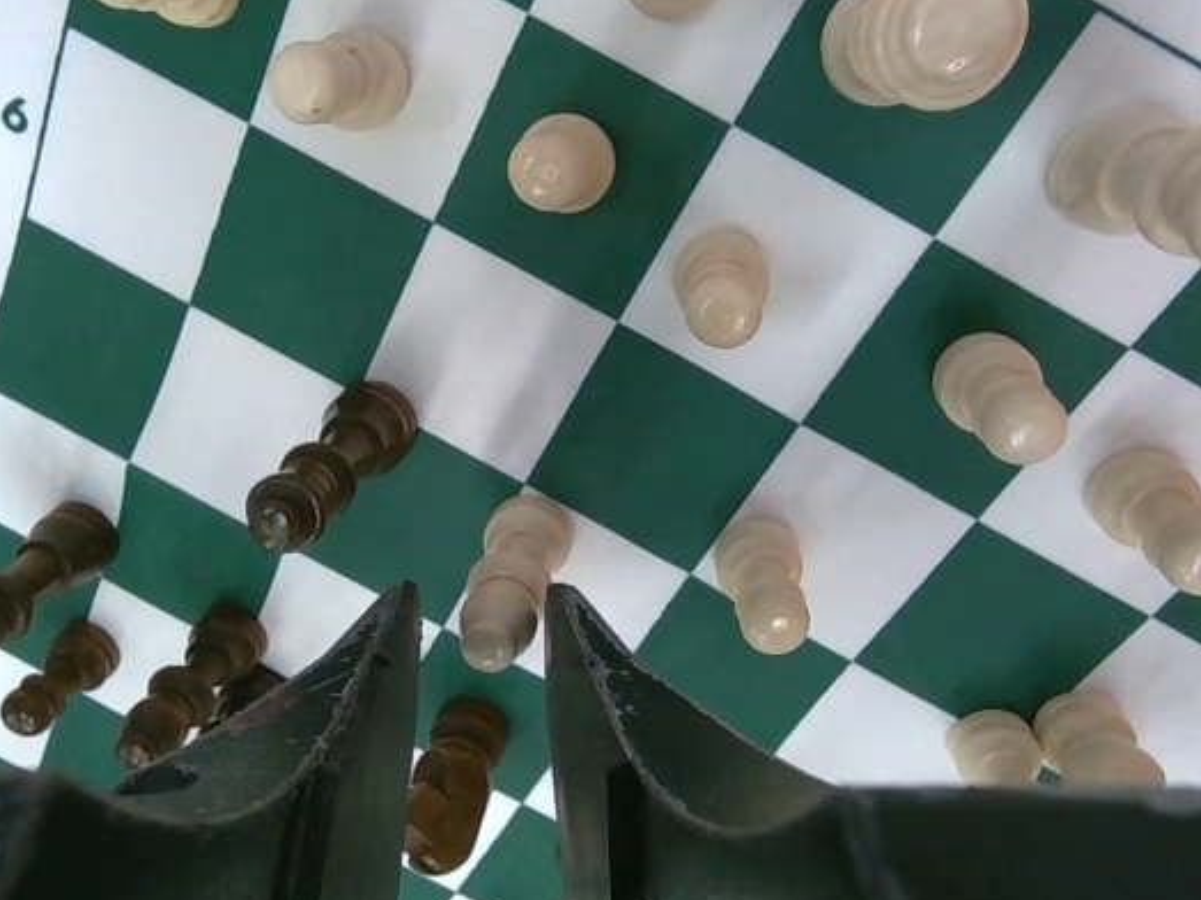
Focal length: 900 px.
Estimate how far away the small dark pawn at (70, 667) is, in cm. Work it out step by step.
Actual size ≈ 2.9 cm
Edges: (10, 728), (107, 631)
Size in pixels = √((107 - 10)² + (728 - 631)²) = 137 px
Depth = focal length × actual size / size in pixels = 900 × 2.9 / 137 = 19.1 cm
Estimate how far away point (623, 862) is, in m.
0.066
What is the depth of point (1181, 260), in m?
0.138
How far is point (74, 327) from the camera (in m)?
0.182
